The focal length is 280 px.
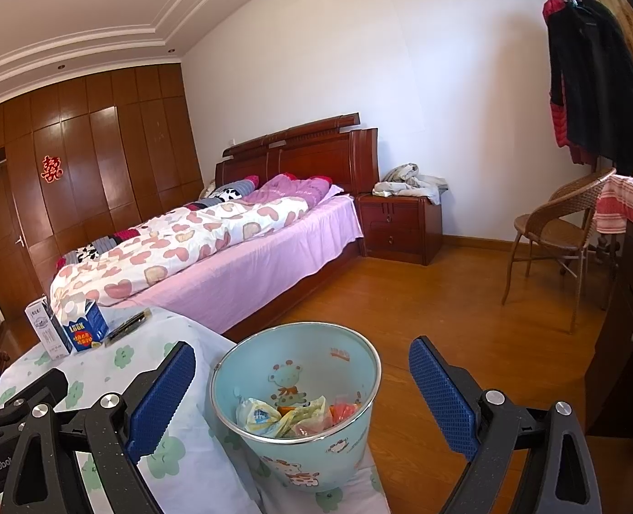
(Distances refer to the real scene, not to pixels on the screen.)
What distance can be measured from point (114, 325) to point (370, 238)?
180.4 centimetres

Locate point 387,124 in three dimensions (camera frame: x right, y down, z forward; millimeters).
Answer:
(569, -1034, 1993)

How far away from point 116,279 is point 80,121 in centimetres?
300.1

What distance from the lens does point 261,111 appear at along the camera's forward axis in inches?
106.48

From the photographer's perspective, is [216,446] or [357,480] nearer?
[216,446]

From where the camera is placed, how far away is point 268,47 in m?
2.289

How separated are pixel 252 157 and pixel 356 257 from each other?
61.99 inches

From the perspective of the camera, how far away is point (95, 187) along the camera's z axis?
2.601m

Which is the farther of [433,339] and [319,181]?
[319,181]

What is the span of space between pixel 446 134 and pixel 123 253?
7.332ft

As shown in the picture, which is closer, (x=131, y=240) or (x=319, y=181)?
(x=131, y=240)

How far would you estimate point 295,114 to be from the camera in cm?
247.2

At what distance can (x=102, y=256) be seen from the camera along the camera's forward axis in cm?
135.1

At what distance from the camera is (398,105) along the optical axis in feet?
6.152

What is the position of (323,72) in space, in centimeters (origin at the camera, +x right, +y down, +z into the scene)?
(8.3, -162.9, 210.5)

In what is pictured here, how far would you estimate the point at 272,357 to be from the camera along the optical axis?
1.451 feet

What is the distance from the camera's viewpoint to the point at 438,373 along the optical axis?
9.2cm

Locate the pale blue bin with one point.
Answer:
[298,403]
